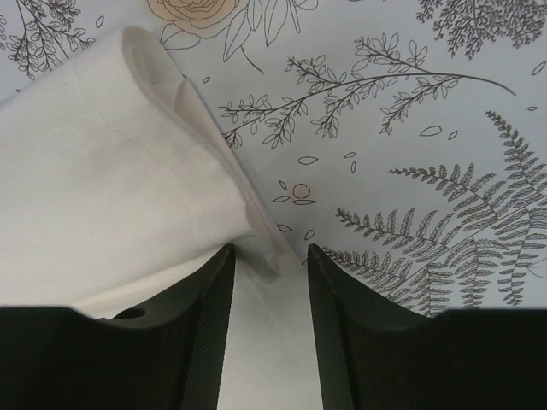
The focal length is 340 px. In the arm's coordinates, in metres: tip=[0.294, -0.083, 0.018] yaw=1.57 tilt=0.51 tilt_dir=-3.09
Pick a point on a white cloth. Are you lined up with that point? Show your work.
White cloth: pixel (124, 187)
Spot straight below the gripper: (271, 246)
Offset right in the picture: about -0.061 m
Offset up in the picture: about 0.030 m
Picture right, in the arm's axes = (cos(yaw), sin(yaw)) = (cos(1.57), sin(1.57)) = (0.001, 1.000)
Picture up, in the arm's axes = (-sin(yaw), cos(yaw)) = (-1.000, 0.001)
Move = offset right * picture right + offset up * picture up = -0.061 * (0.001, 1.000) + 0.030 * (-1.000, 0.001) = (-0.030, -0.061) m
New position = tip + move = (0.294, -0.083) + (-0.030, -0.061) = (0.264, -0.144) m
Distance to move = sqrt((-0.030)^2 + (-0.061)^2) = 0.068 m
Lined up (within 0.02 m)? 0.068 >= 0.02, so no
